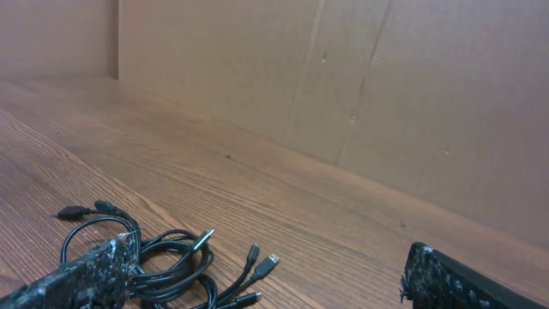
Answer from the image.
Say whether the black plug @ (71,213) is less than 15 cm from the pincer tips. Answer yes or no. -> No
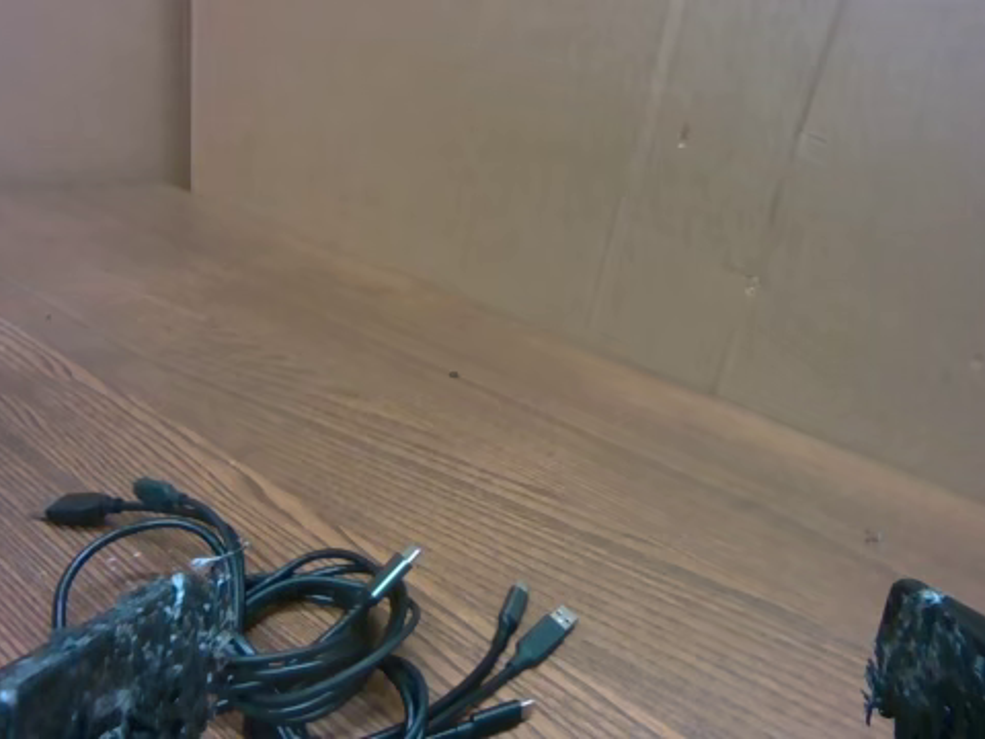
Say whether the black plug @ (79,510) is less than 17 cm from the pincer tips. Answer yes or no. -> No
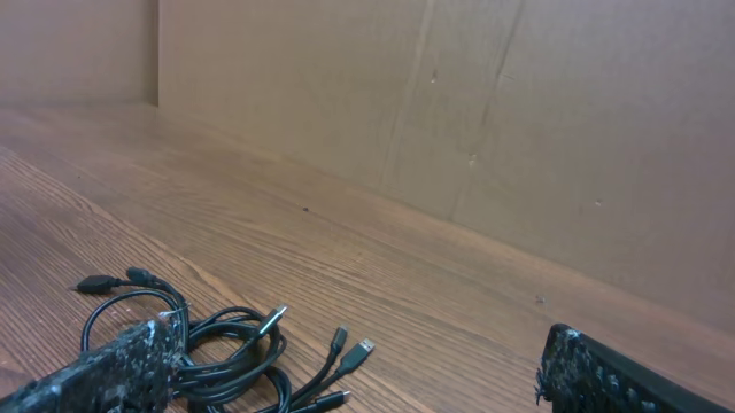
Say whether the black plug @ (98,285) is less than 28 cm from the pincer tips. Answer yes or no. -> No
